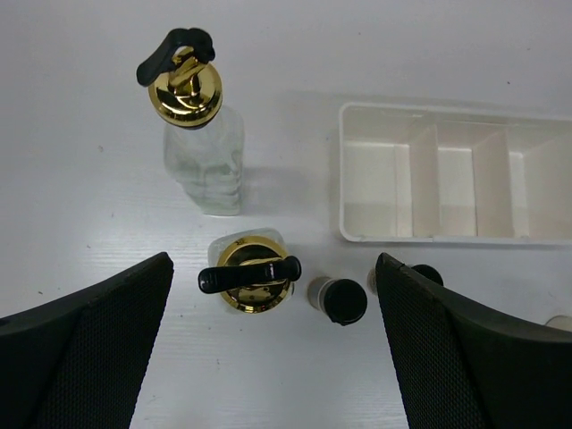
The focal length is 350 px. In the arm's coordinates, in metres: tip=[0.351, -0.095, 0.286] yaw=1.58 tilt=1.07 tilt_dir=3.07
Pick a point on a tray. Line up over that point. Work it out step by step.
Tray: pixel (375, 187)
Where the gripper would land: (271, 257)
Gap right in the image ≈ 0.156 m
Gap up in the image ≈ 0.107 m
Image right, in the arm's axes = (cos(yaw), sin(yaw)) = (cos(1.58), sin(1.58)) = (-0.009, 1.000)
Image up, in the arm's axes = (-sin(yaw), cos(yaw)) = (-1.000, -0.009)
Move = gap right * image right + gap up * image up = 0.156 * (-0.009, 1.000) + 0.107 * (-1.000, -0.009) = (-0.108, 0.155) m
Goal = tip + move = (0.351, -0.095) + (-0.108, 0.155) = (0.243, 0.060) m
Distance to move = sqrt((-0.108)^2 + 0.155^2) = 0.189 m
Lined up already (within 0.02 m)? 0.189 >= 0.02, so no
